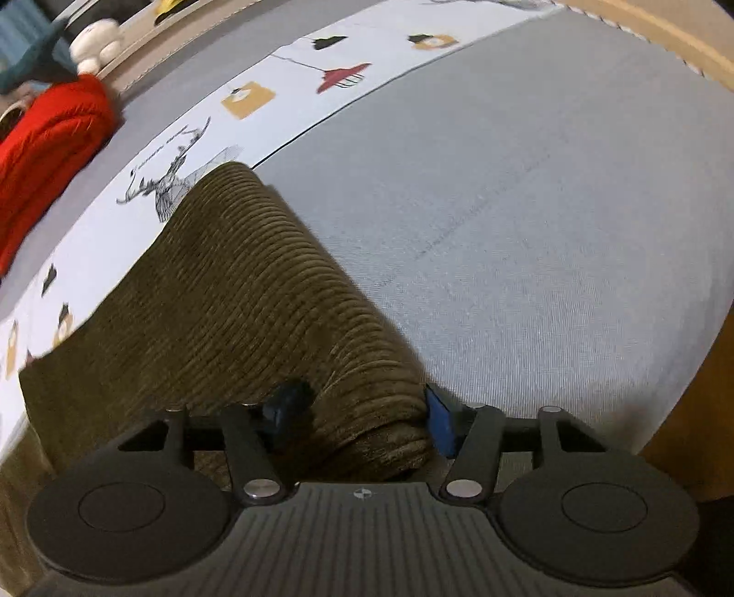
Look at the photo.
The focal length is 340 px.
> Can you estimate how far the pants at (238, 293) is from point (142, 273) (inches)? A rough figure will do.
Best guess: 4 in.
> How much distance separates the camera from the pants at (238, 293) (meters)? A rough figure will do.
It's about 0.18 m away.
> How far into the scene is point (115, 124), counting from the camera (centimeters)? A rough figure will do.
I'd say 63 cm.
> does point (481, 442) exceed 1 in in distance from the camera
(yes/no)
Yes
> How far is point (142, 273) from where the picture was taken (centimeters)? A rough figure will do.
Close to 22 cm.
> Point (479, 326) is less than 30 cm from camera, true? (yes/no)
Yes
